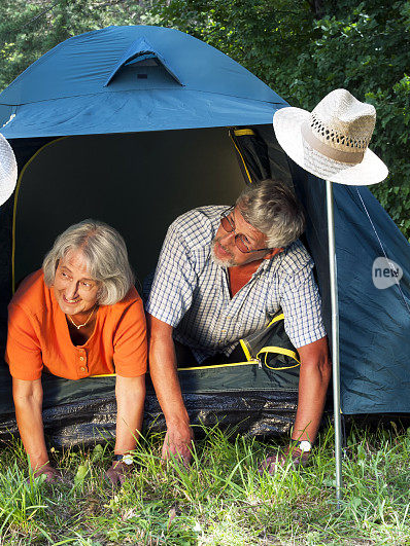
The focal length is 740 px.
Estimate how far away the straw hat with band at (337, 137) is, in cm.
205.1
